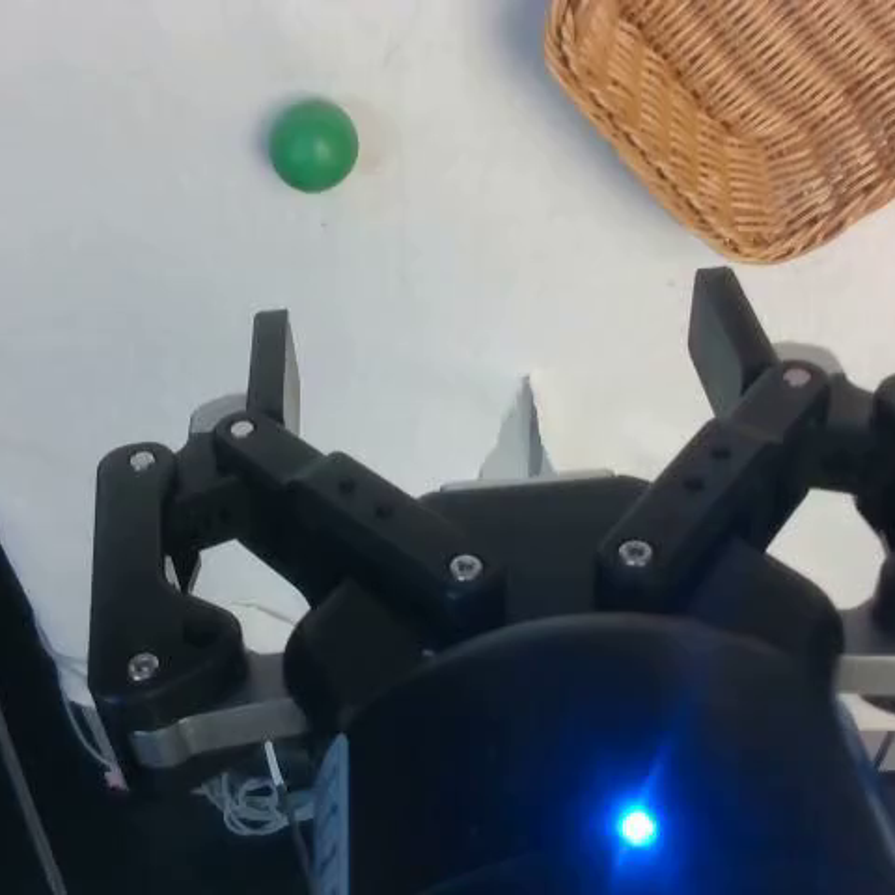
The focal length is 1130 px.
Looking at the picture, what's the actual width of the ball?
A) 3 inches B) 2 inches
B)
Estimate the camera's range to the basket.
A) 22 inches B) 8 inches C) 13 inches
A)
